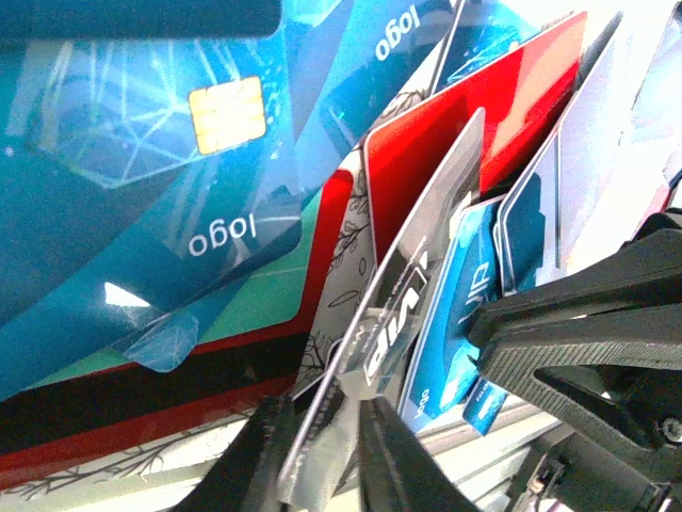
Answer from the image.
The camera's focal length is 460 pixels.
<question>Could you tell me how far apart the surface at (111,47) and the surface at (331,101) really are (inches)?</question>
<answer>1.5 in.</answer>
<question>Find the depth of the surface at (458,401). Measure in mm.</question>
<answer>179 mm.</answer>
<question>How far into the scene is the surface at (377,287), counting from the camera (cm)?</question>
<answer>9.6 cm.</answer>
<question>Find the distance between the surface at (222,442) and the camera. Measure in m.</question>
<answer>0.097 m.</answer>
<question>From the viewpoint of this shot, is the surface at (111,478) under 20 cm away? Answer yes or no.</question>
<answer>Yes.</answer>
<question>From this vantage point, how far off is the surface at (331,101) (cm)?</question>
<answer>7.7 cm.</answer>
